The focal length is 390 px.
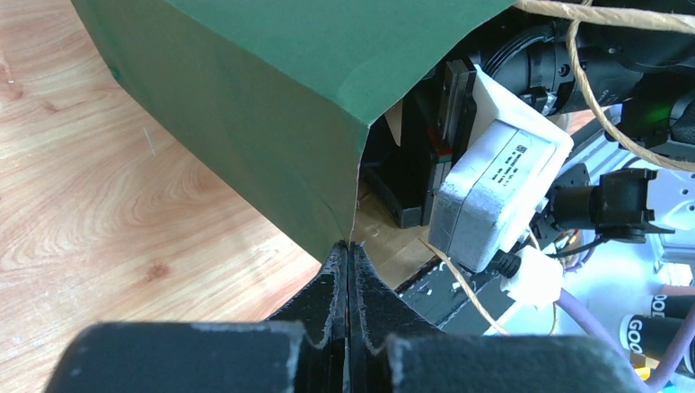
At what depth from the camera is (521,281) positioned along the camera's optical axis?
15.7 cm

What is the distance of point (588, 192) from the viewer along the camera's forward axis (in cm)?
51.3

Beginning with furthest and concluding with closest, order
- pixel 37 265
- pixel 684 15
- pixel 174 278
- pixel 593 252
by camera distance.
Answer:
pixel 593 252, pixel 174 278, pixel 37 265, pixel 684 15

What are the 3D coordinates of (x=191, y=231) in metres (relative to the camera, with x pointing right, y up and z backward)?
(-0.130, -0.030, -0.325)

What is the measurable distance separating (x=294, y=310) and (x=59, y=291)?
27.9 centimetres

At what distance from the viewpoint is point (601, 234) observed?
0.499 meters

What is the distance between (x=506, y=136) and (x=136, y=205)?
281 mm

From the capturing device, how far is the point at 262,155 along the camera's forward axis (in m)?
0.160

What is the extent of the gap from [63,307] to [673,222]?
59.0cm

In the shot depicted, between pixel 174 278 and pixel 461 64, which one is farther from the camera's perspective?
pixel 174 278

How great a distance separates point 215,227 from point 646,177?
1.569 ft

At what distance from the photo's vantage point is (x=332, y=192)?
0.135 m

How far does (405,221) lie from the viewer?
0.222 metres

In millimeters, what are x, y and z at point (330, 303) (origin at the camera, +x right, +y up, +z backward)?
(-4, -24, -88)

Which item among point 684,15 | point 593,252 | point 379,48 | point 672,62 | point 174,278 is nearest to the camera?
point 379,48

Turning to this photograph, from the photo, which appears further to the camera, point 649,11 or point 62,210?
point 62,210

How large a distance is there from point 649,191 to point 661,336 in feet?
1.124

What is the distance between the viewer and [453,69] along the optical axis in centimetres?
15.6

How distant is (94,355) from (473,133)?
160 mm

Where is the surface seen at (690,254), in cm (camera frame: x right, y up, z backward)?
(64.7, -10.9, -71.3)

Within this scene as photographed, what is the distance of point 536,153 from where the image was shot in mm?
127

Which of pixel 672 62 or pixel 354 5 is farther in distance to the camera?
pixel 672 62

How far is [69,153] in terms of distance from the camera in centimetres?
28.4
